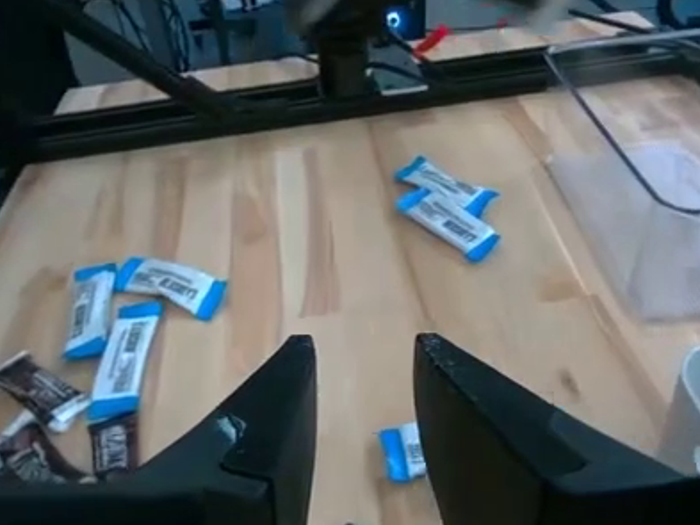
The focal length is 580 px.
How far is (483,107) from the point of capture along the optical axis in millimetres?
625

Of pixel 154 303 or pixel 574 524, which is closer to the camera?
pixel 574 524

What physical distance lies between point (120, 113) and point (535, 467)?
0.672 m

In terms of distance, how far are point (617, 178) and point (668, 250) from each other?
2.43 inches

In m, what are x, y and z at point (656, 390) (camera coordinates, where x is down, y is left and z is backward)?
(0.076, -0.181, -0.350)

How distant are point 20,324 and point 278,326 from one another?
0.202 meters

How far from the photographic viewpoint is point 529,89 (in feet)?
2.106

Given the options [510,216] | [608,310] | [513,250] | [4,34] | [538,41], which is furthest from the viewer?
[538,41]

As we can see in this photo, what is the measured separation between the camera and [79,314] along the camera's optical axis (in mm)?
418

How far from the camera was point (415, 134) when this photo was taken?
0.594m

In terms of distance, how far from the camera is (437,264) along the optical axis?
0.446m

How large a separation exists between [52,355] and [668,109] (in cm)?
60.4

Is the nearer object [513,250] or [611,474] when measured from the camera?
[611,474]

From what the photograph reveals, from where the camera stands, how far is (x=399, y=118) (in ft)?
2.044

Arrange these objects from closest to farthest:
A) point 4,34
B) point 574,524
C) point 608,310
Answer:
point 574,524, point 608,310, point 4,34

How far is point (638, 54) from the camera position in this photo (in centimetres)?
64.1

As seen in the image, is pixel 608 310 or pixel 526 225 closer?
pixel 608 310

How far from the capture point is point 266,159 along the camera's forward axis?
58.3cm

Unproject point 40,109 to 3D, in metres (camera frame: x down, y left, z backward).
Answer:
(-0.175, 0.353, -0.643)

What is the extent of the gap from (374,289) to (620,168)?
18.1 centimetres

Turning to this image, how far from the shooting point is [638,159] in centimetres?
52.9

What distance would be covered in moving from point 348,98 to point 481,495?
0.588 metres

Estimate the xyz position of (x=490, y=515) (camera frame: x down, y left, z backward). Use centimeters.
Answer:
(3.2, -1.8, -7.3)
